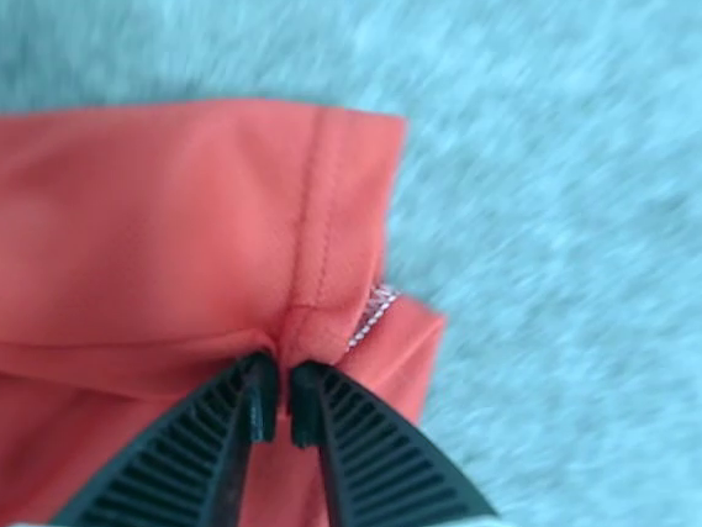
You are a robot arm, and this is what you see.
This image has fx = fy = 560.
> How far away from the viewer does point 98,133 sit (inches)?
5.2 inches
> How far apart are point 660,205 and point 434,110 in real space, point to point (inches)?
2.4 inches
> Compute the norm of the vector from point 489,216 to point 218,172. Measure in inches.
2.7 inches
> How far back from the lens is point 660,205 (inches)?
5.6 inches
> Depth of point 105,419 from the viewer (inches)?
5.1 inches
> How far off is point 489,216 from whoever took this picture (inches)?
5.6 inches
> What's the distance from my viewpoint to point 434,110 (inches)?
5.8 inches
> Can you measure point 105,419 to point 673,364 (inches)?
5.3 inches
